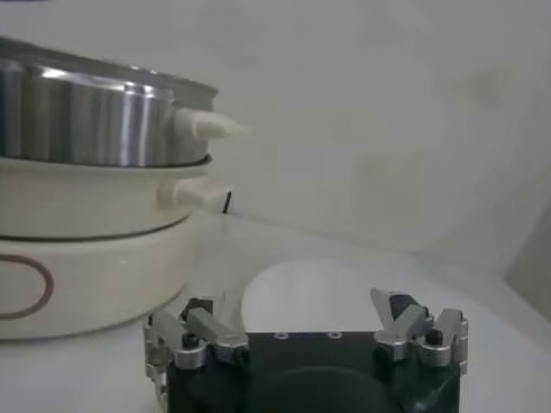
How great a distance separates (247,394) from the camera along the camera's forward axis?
12.6 cm

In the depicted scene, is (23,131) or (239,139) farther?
(239,139)

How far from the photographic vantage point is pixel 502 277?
68.5 centimetres

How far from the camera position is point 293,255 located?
576mm

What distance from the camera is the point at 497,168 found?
649mm

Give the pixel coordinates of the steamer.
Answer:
[55, 108]

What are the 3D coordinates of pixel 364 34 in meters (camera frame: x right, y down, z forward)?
(0.154, -0.298, 0.641)

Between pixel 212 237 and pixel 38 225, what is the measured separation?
338 millimetres

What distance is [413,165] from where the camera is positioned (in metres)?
0.669

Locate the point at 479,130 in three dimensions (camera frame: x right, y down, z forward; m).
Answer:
(0.359, -0.133, 0.641)

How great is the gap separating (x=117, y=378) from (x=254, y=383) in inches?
7.51

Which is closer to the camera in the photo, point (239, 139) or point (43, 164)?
point (43, 164)

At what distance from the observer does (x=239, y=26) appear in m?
0.667

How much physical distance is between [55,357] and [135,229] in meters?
0.113

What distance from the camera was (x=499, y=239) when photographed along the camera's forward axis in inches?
26.52

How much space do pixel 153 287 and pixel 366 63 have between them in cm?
52.5

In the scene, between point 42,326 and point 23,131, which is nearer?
point 23,131

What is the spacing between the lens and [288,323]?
0.372 metres
